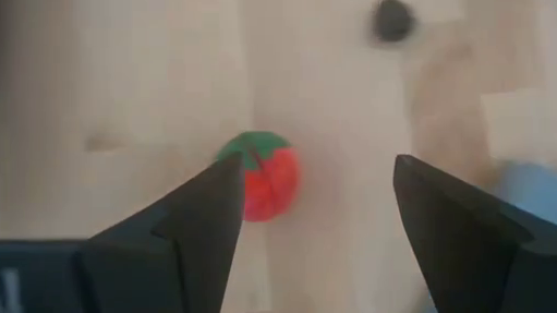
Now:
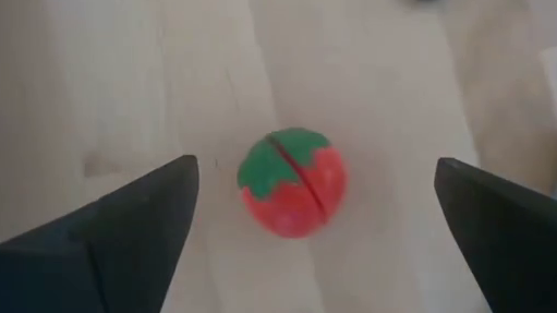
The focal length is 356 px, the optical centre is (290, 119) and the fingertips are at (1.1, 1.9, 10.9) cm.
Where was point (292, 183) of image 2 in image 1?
[256, 175]
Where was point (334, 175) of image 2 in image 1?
[288, 172]
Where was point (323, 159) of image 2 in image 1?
[280, 158]
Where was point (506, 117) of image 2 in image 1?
[445, 145]
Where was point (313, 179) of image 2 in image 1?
[271, 174]
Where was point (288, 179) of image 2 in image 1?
[253, 171]
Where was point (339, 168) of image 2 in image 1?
[293, 167]
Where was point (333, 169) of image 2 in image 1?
[287, 167]
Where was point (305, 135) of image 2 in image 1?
[270, 137]
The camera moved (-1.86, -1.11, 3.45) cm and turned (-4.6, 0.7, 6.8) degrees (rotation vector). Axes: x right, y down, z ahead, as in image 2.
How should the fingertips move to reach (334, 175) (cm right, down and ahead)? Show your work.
Match in image 1: (288, 172)
Lens distortion: small
With the camera's turn undone = (288, 172) rotated by (4.6, -0.7, -6.8) degrees = (288, 143)
Shift in x = 288 - 334 = -46 px
Pixels from centre = 288 - 290 = -2 px
Depth = (focal length · move right - pixels from centre · move ahead) / shift = (356 · (-1.86) - (-2) · 3.45) / (-46) = (-662.16 - (-6.9)) / (-46) = -655.26 / (-46) = 14.2 cm
Right of the camera = (x - centre x) · depth / focal length = (334 - 290) · 14.2 / 356 = 1.8 cm
Down from the camera = (y - centre y) · depth / focal length = (175 - 119) · 14.2 / 356 = 2.2 cm
Offset = (right, down, depth) - fingertips = (1.8, 2.2, 14.2) - (1.1, 1.9, 10.9) = (0.7, 0.3, 3.3) cm
Is that point where the fingertips would close? no
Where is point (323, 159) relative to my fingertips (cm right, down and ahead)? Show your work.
Match in image 1: (280, 158)
Lens distortion: small
With the camera's turn undone = (280, 158) rotated by (4.6, -0.7, -6.8) degrees = (279, 131)
Shift in x = 279 - 323 = -44 px
Pixels from centre = 279 - 290 = -11 px
Depth = (focal length · move right - pixels from centre · move ahead) / shift = (356 · (-1.86) - (-11) · 3.45) / (-44) = (-662.16 - (-37.95)) / (-44) = -624.21 / (-44) = 14.2 cm
Right of the camera = (x - centre x) · depth / focal length = (323 - 290) · 14.2 / 356 = 1.3 cm
Down from the camera = (y - centre y) · depth / focal length = (159 - 119) · 14.2 / 356 = 1.6 cm
Offset = (right, down, depth) - fingertips = (1.3, 1.6, 14.2) - (1.1, 1.9, 10.9) = (0.2, -0.3, 3.3) cm
Is that point where the fingertips would close? no
